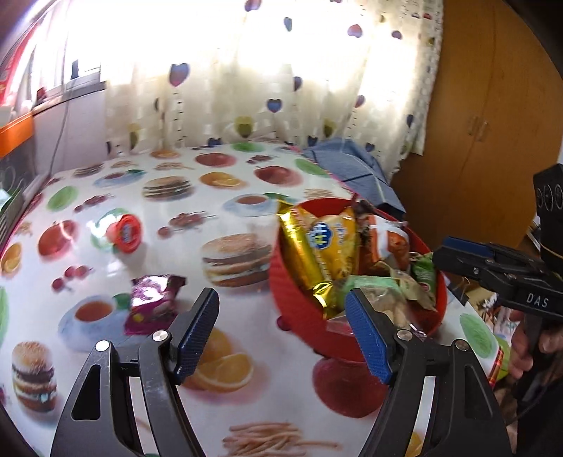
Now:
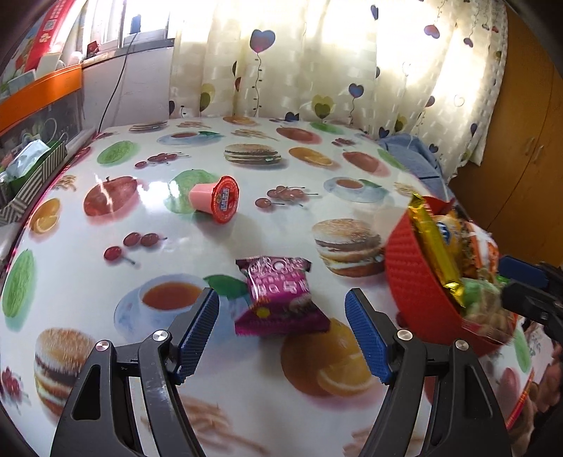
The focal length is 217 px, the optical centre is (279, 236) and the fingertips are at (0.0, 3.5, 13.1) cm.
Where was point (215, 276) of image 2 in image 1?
[121, 294]
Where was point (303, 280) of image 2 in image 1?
[166, 291]
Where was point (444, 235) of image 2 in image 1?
[323, 235]
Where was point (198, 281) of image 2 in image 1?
[109, 299]
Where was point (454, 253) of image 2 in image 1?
[334, 252]
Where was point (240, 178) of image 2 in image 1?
[150, 211]
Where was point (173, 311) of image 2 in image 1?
[94, 322]
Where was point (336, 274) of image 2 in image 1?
[216, 286]
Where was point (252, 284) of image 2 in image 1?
[133, 297]
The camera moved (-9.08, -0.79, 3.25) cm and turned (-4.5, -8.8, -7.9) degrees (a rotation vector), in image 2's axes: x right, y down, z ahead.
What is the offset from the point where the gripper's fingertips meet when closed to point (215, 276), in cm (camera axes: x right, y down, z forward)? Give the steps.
Match in image 1: (121, 294)
Lens distortion: too large to triangulate
Depth by eye ≈ 17.3 cm
Right of the camera ≈ -5.3 cm
Down from the camera ≈ 3.4 cm
Offset = (right, down, depth) - fingertips = (-5.3, 3.4, 17.3) - (0.0, 3.5, 13.1) = (-5.3, -0.1, 4.2) cm
If I closed now, would that point be between the fingertips? no
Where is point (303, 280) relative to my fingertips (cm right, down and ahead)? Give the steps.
Match in image 1: (166, 291)
Lens distortion: too large to triangulate
Depth by eye ≈ 14.3 cm
Right of the camera = (x - centre x) × depth / focal length = (303 - 279) × 14.3 / 217 = 1.6 cm
Down from the camera = (y - centre y) × depth / focal length = (280 - 236) × 14.3 / 217 = 2.9 cm
Offset = (right, down, depth) - fingertips = (1.6, 2.9, 14.3) - (0.0, 3.5, 13.1) = (1.6, -0.6, 1.2) cm
If I closed now, would that point be between the fingertips? maybe
